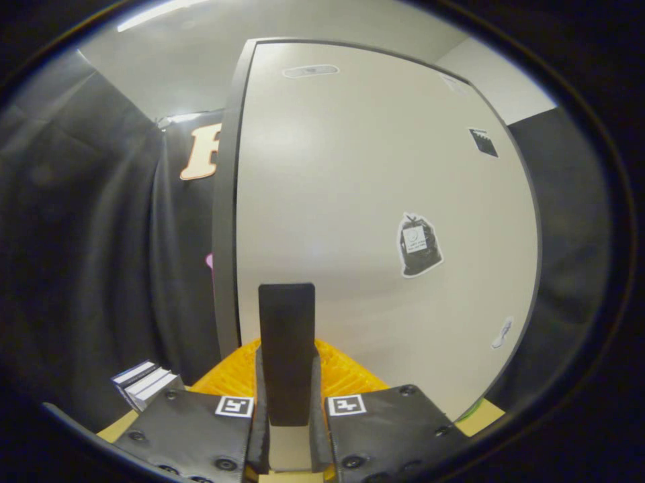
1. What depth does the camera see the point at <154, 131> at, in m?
0.679 meters
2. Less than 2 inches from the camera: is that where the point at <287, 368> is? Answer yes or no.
no
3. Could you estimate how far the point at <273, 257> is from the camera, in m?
0.144 meters
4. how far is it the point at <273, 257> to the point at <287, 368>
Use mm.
81 millimeters
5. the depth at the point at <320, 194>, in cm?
15.2 centimeters
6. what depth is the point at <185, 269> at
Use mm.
730 millimeters
